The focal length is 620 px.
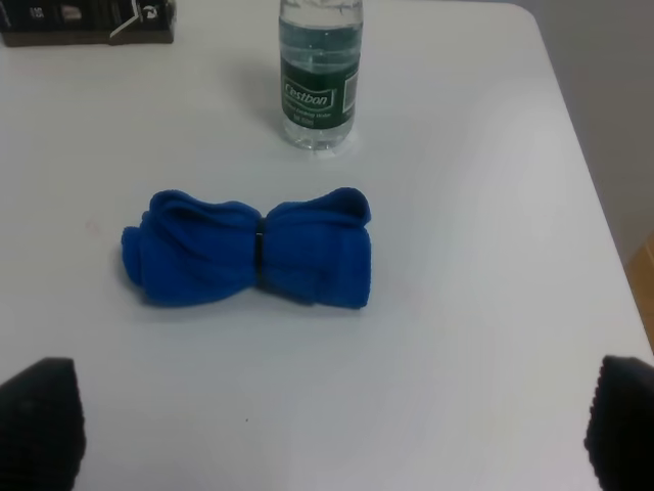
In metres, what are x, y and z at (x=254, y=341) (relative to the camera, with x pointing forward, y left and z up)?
(0.412, 0.049, -0.063)

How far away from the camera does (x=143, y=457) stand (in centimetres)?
36.3

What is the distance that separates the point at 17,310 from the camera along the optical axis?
41.4 cm

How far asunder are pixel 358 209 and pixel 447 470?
0.172 m

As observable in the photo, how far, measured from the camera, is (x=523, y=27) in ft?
2.125

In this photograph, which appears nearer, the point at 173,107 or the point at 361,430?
the point at 361,430

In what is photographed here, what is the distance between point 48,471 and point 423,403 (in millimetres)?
314

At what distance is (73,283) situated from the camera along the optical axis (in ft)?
1.407

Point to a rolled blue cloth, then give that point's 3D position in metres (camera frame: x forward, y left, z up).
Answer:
(252, 249), at (0.397, 0.049, -0.002)

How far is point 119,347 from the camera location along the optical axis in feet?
1.323

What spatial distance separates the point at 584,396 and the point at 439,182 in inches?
7.73

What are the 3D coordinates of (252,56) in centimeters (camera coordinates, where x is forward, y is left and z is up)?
(58.8, 7.2, 17.8)

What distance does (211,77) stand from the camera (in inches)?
22.35

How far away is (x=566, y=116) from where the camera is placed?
0.569 metres

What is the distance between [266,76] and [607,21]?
0.439 m

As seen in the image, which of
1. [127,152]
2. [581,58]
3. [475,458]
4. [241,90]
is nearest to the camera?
[475,458]

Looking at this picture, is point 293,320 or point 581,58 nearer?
point 293,320

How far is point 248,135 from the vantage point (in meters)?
0.527
